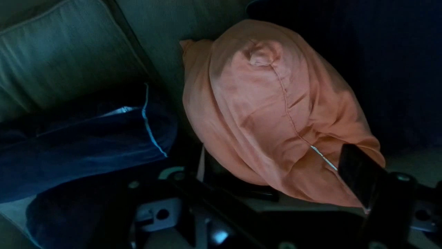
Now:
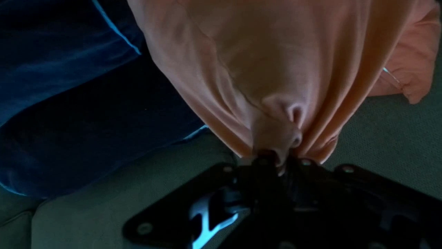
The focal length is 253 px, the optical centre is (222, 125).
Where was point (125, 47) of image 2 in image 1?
[157, 153]
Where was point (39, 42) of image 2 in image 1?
[103, 144]
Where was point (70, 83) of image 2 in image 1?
[112, 169]
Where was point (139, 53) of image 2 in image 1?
[166, 156]
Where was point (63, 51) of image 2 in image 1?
[116, 151]
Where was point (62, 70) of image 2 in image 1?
[111, 161]
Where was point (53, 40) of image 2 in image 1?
[112, 144]
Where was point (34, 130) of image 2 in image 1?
[74, 198]
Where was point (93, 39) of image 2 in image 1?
[138, 146]
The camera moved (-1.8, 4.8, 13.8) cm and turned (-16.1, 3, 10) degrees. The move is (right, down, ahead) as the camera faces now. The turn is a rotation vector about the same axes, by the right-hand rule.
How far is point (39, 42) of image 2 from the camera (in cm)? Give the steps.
Same point in image 1: (103, 144)
Lens distortion: small
Without the rotation = (103, 144) rotated by (16.1, -3, -10) degrees = (85, 95)
Parallax in y = 95 - 42 = 53 px
Pixels from centre = 95 - 125 = -30 px
Depth = (focal length * move down - pixels from centre * move ahead) / parallax = (253 * 4.8 - (-30) * 13.8) / 53 = (1214.4 - (-414)) / 53 = 1628.4 / 53 = 30.7 cm
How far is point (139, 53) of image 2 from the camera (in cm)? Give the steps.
Same point in image 1: (166, 156)
Lens distortion: small
Without the rotation = (166, 156) rotated by (16.1, -3, -10) degrees = (152, 95)
Parallax in y = 95 - 53 = 42 px
Pixels from centre = 95 - 125 = -30 px
Depth = (focal length * move down - pixels from centre * move ahead) / parallax = (253 * 4.8 - (-30) * 13.8) / 42 = (1214.4 - (-414)) / 42 = 1628.4 / 42 = 38.8 cm
